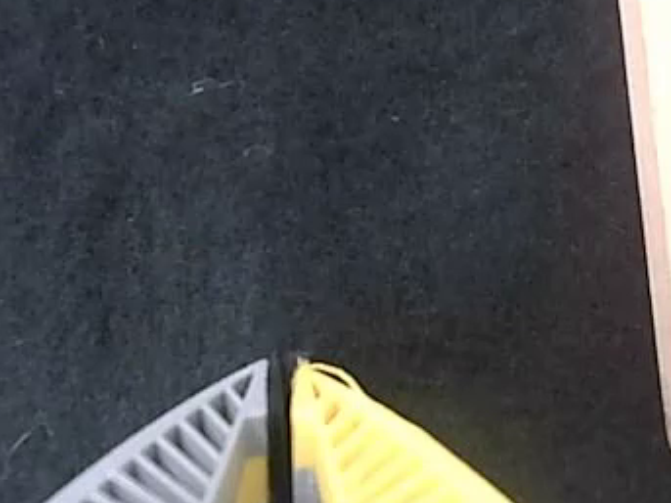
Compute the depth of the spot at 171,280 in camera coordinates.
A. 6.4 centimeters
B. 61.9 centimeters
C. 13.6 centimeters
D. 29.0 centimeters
C.
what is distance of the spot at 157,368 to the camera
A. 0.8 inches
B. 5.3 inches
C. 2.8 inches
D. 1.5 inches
B.
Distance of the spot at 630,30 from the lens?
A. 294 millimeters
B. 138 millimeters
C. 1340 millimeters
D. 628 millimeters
B.
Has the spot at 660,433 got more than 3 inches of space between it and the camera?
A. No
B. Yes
B.
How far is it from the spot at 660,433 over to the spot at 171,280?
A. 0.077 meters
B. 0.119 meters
A.
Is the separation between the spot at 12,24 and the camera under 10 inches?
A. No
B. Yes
B.
